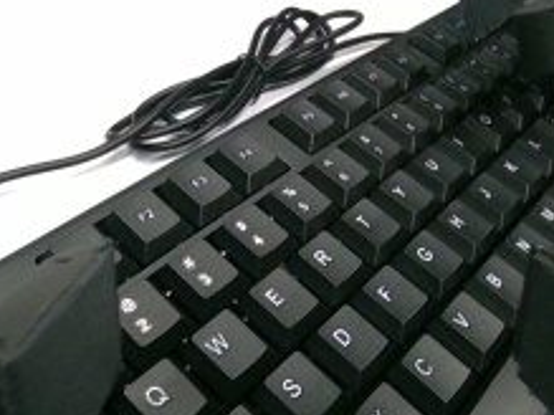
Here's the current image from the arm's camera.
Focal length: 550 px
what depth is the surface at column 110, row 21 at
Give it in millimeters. Close to 242 millimeters.
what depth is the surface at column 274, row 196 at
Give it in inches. It's about 6.2 inches away.
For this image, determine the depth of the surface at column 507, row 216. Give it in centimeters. It's 17.4 centimeters away.
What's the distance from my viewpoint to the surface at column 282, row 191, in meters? About 0.160 meters from the camera.
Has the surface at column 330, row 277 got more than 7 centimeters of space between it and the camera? Yes.
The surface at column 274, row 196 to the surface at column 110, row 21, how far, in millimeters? It's about 135 millimeters.
